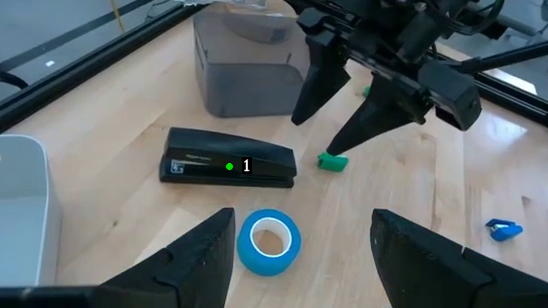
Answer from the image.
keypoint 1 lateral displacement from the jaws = 5.6 cm left
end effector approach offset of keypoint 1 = 23.0 cm
